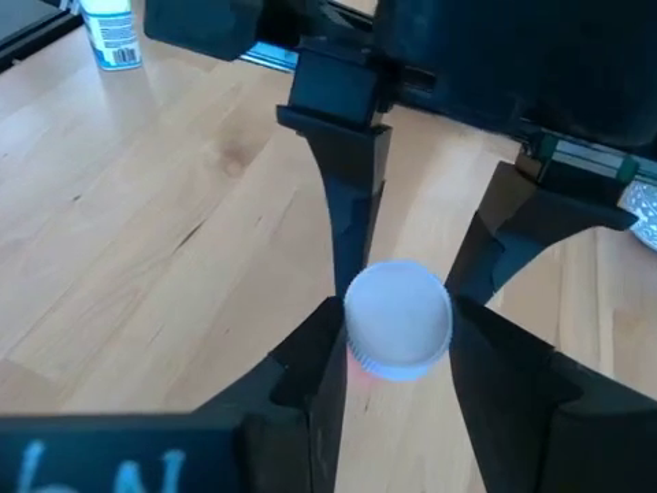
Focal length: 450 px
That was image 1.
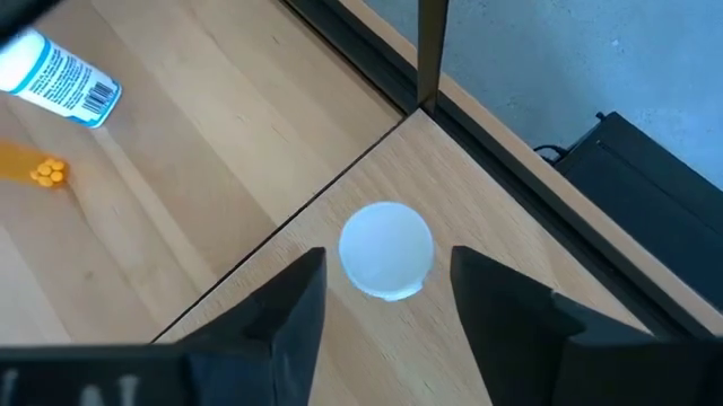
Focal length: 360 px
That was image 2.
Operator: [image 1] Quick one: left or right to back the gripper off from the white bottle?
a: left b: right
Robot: b
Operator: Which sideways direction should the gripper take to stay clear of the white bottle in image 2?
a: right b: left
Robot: a
